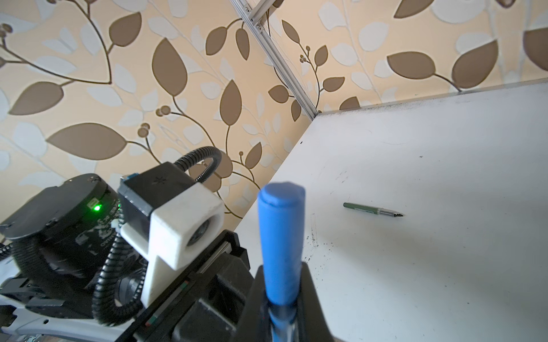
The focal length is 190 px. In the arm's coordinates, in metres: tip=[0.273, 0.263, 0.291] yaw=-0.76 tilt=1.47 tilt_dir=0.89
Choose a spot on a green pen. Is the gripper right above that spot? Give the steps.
Green pen: pixel (373, 209)
Spot straight below the gripper: below the picture
Gap right in the picture ≈ 0.038 m
Gap up in the picture ≈ 0.223 m
Picture right, in the arm's axes = (cos(yaw), sin(yaw)) = (cos(-0.76), sin(-0.76)) = (0.725, -0.689)
Picture up, in the arm's axes = (-sin(yaw), cos(yaw)) = (0.689, 0.725)
Move = gap right × picture right + gap up × picture up = 0.038 × (0.725, -0.689) + 0.223 × (0.689, 0.725) = (0.181, 0.135) m
New position = tip + move = (0.273, 0.263) + (0.181, 0.135) = (0.454, 0.398) m
Length of the move = √(0.181² + 0.135²) = 0.226 m
Lined up (within 0.02 m)? 0.226 ≥ 0.02, so no
